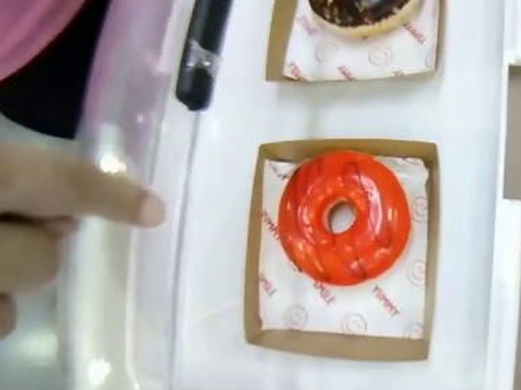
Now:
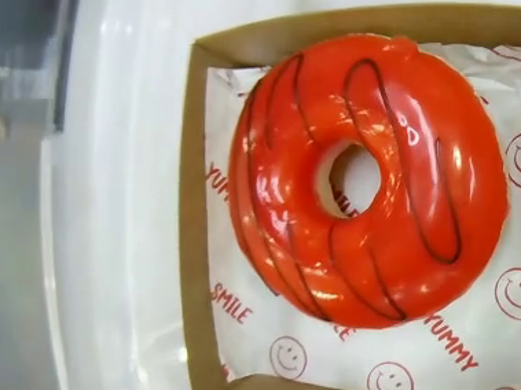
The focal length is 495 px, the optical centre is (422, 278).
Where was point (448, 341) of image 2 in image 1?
[384, 301]
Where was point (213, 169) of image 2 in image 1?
[265, 212]
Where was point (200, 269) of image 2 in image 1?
[254, 264]
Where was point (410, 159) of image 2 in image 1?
[370, 206]
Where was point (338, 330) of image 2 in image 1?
[327, 298]
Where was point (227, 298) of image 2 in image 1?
[265, 282]
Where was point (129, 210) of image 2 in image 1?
[196, 238]
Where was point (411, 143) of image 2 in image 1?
[371, 198]
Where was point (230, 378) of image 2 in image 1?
[263, 327]
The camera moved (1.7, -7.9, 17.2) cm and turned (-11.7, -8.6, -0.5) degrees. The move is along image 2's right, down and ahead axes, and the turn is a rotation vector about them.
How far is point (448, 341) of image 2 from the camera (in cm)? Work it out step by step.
In image 1: (384, 301)
Lens distortion: small
Without the rotation = (384, 301) rotated by (11.7, 8.6, 0.5) degrees = (459, 199)
Shift in y = 199 − 341 = -142 px
Pixels from centre = 199 − 278 = -79 px
Depth = (focal length × move down − pixels from centre × move ahead) ÷ shift = (495 × (-7.9) − (-79) × 17.2) ÷ (-142) = (-3910.5 − (-1358.8)) ÷ (-142) = -2551.7 ÷ (-142) = 18.0 cm
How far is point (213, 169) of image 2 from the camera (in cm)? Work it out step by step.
In image 1: (265, 212)
Lens distortion: too large to triangulate
Depth ≈ 17.5 cm
